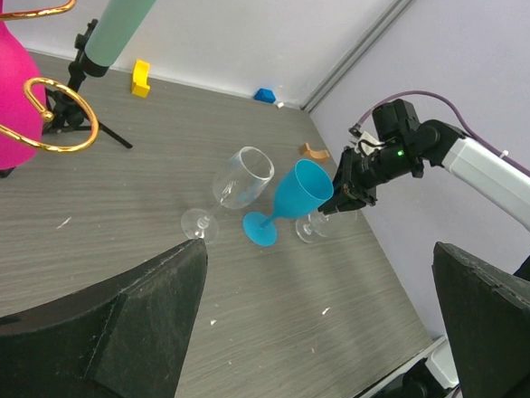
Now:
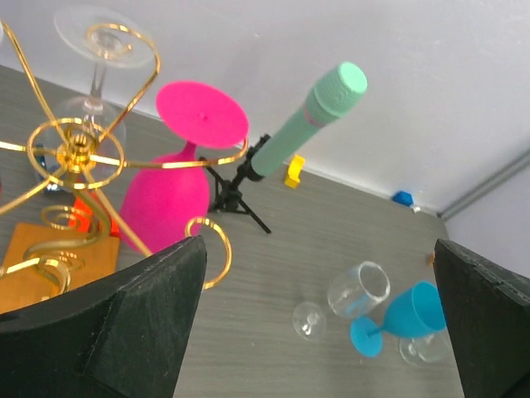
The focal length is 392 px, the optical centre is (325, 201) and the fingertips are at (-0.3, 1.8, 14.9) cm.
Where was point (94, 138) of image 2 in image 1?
out of view
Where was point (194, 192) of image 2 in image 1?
[19, 73]
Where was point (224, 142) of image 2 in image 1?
out of view
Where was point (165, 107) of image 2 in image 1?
out of view
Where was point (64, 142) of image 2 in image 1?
out of view
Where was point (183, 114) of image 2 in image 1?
out of view
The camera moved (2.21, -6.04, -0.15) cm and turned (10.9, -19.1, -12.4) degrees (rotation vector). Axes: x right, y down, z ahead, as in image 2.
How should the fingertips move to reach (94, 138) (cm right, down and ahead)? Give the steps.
In image 1: out of view, so can't triangulate
Depth ≈ 26.2 cm
Right of the camera ≈ -15.6 cm
Down from the camera ≈ -4.2 cm
From the fingertips = (right, down, depth) - fingertips = (-15.6, -4.2, 26.2) - (-0.3, 1.8, 14.9) = (-15.3, -6.0, 11.3) cm
Between the fingers? no
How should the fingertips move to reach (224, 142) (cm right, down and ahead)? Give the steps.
In image 1: out of view, so can't triangulate
Depth ≈ 30.7 cm
Right of the camera = (x - centre x) · depth / focal length = (224 - 325) · 30.7 / 392 = -7.9 cm
Down from the camera = (y - centre y) · depth / focal length = (142 - 201) · 30.7 / 392 = -4.6 cm
From the fingertips = (right, down, depth) - fingertips = (-7.9, -4.6, 30.7) - (-0.3, 1.8, 14.9) = (-7.6, -6.4, 15.8) cm
Between the fingers? no
